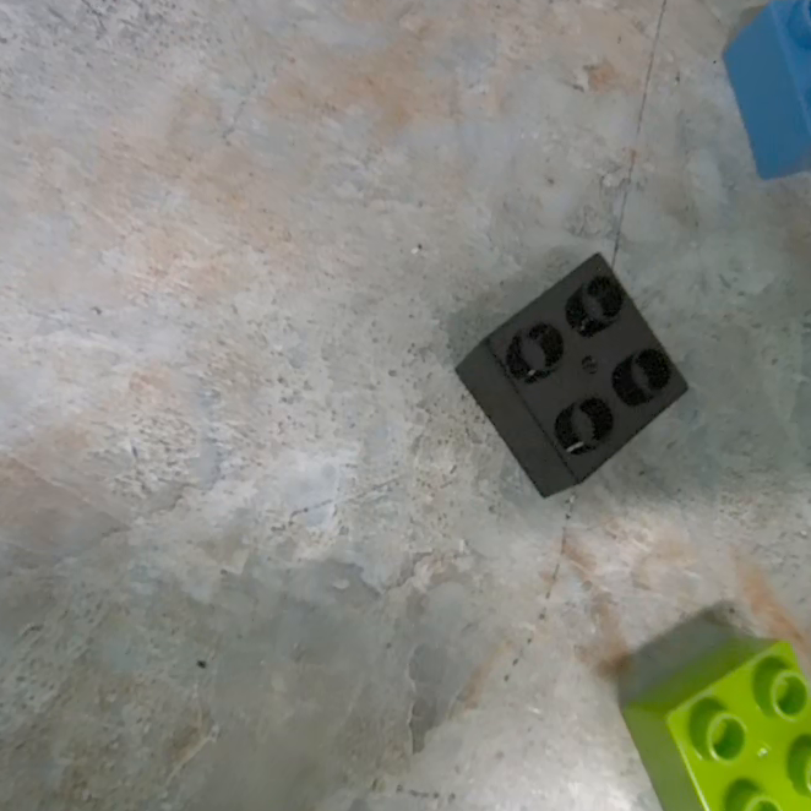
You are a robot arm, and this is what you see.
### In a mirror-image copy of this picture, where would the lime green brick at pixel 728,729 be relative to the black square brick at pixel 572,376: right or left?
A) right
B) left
B)

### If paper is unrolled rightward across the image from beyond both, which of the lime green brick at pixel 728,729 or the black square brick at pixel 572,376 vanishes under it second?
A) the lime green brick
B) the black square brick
A)

